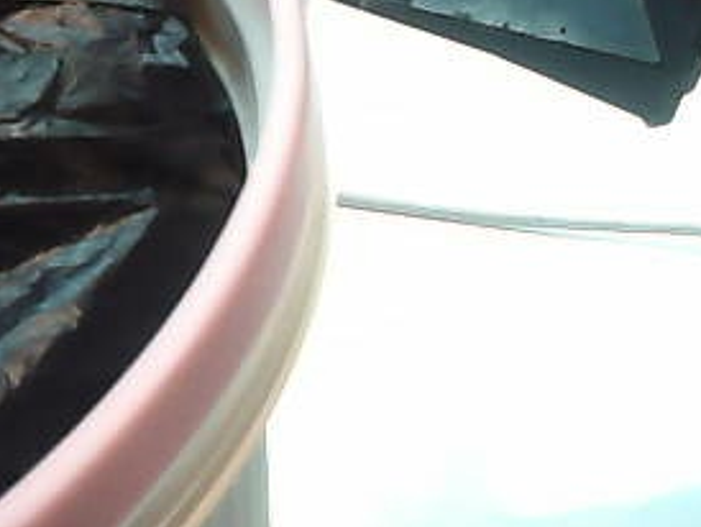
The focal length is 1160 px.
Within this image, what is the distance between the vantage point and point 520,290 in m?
0.524

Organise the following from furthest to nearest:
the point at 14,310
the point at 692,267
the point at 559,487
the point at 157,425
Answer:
the point at 692,267 → the point at 559,487 → the point at 14,310 → the point at 157,425

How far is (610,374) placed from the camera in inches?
19.30

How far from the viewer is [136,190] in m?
0.195

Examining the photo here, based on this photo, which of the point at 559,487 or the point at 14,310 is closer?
the point at 14,310

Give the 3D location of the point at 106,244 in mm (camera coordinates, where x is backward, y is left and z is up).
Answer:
(-188, 40, 3)

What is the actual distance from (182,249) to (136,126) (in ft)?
0.078

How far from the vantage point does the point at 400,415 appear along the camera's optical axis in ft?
1.575

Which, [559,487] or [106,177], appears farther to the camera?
[559,487]

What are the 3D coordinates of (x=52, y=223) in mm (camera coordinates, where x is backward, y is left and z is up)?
(-186, 48, 6)

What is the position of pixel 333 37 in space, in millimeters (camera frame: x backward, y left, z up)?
(-663, 10, 131)

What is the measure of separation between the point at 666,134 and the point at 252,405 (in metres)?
0.457

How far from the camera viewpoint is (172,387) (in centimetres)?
15.6

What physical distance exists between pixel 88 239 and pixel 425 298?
34.5 cm

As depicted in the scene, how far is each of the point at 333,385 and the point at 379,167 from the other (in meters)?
0.137

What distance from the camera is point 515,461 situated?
46.3 cm

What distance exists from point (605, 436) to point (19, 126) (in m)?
0.332

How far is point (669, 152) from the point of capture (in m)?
0.581

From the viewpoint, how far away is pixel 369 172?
1.906 ft

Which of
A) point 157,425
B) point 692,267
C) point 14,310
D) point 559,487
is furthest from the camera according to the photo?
point 692,267

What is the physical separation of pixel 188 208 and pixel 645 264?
369mm

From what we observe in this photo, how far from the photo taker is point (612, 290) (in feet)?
1.711

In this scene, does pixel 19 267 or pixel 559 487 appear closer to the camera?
pixel 19 267
